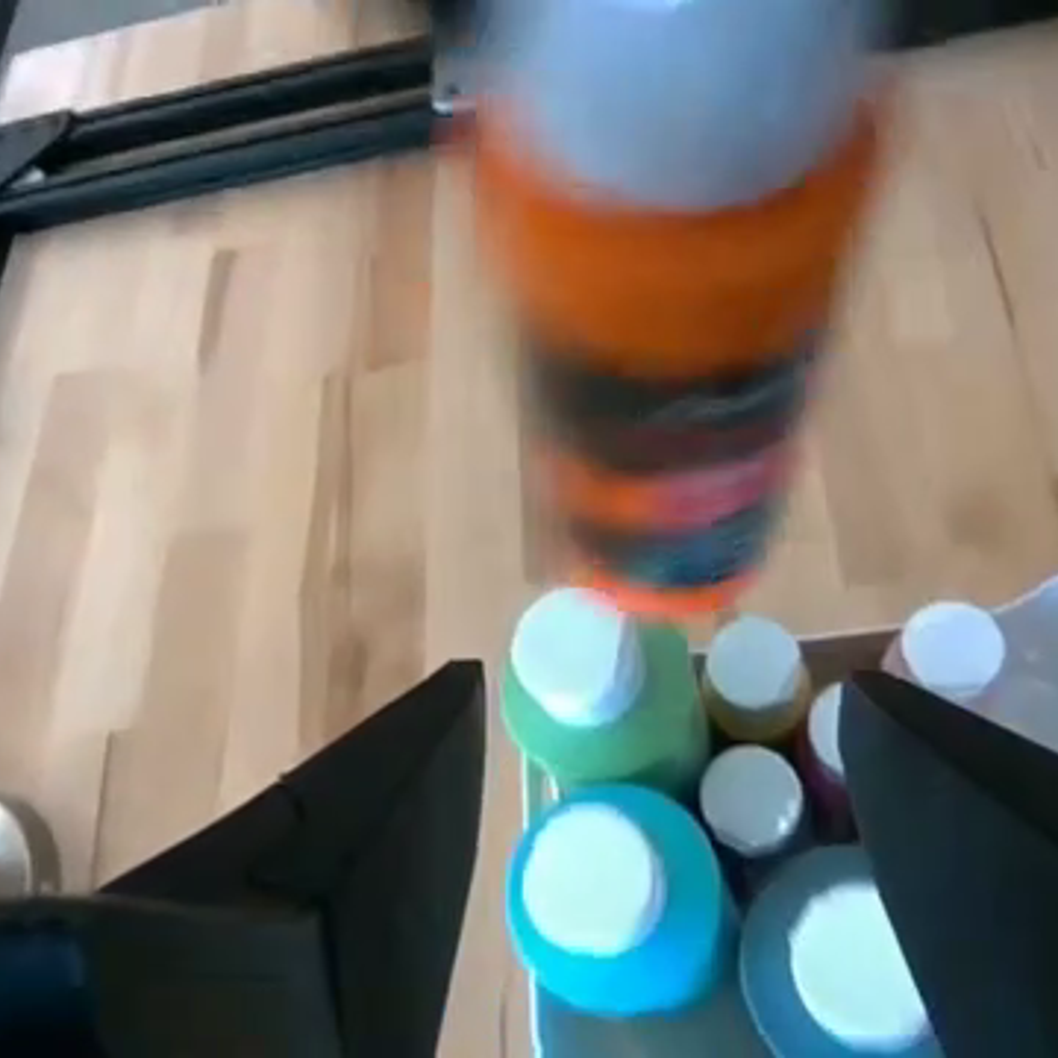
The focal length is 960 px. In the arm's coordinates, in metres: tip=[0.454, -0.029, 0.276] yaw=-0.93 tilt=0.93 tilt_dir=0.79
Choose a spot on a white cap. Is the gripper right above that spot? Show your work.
White cap: pixel (592, 883)
Spot straight below the gripper: (731, 913)
Offset right in the image ≈ -0.026 m
Offset up in the image ≈ 0.001 m
Image right, in the arm's axes = (cos(yaw), sin(yaw)) = (cos(-0.93), sin(-0.93)) = (0.598, -0.802)
Image up, in the arm's axes = (-sin(yaw), cos(yaw)) = (0.802, 0.598)
Move = offset right × image right + offset up × image up = -0.026 × (0.598, -0.802) + 0.001 × (0.802, 0.598) = (-0.015, 0.021) m
Target = tip + move = (0.454, -0.029) + (-0.015, 0.021) = (0.439, -0.008) m
Distance to move = √((-0.015)² + 0.021²) = 0.026 m
Lined up (within 0.02 m)? 0.026 ≥ 0.02, so no
